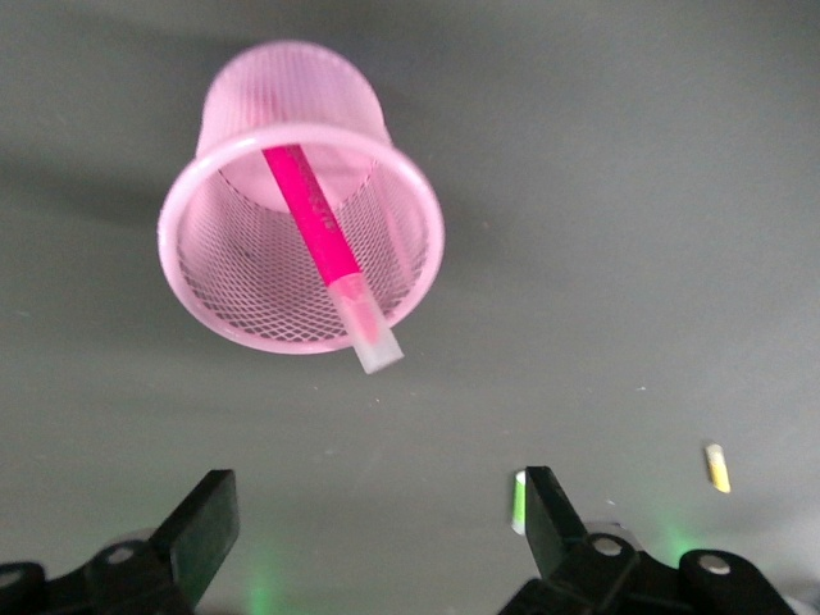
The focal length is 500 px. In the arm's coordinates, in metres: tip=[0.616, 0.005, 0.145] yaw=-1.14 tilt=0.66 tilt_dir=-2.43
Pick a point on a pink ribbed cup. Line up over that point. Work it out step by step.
Pink ribbed cup: pixel (237, 265)
Going straight down, the gripper lands at: (336, 254)
Gap right in the picture ≈ -0.041 m
Gap up in the picture ≈ 0.041 m (measured parallel to the ground, though from here the point appears below the landing spot)
Picture right, in the arm's axes = (cos(yaw), sin(yaw)) = (cos(-1.14), sin(-1.14)) = (0.418, -0.909)
Picture up, in the arm's axes = (-sin(yaw), cos(yaw)) = (0.909, 0.418)
Move = gap right × picture right + gap up × picture up = -0.041 × (0.418, -0.909) + 0.041 × (0.909, 0.418) = (0.020, 0.054) m
Target = tip + move = (0.616, 0.005) + (0.020, 0.054) = (0.636, 0.059) m
Distance to move = √(0.020² + 0.054²) = 0.058 m
Lined up already (within 0.02 m)? 0.058 ≥ 0.02, so no
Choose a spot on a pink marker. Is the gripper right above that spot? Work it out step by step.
Pink marker: pixel (363, 319)
Going straight down, the gripper lands at: (336, 254)
Gap right in the picture ≈ 0.004 m
Gap up in the picture ≈ 0.039 m (measured parallel to the ground, though from here the point appears below the landing spot)
Picture right, in the arm's axes = (cos(yaw), sin(yaw)) = (cos(-1.14), sin(-1.14)) = (0.418, -0.909)
Picture up, in the arm's axes = (-sin(yaw), cos(yaw)) = (0.909, 0.418)
Move = gap right × picture right + gap up × picture up = 0.004 × (0.418, -0.909) + 0.039 × (0.909, 0.418) = (0.037, 0.013) m
Target = tip + move = (0.616, 0.005) + (0.037, 0.013) = (0.653, 0.018) m
Distance to move = √(0.037² + 0.013²) = 0.039 m
Lined up (within 0.02 m)? 0.039 ≥ 0.02, so no
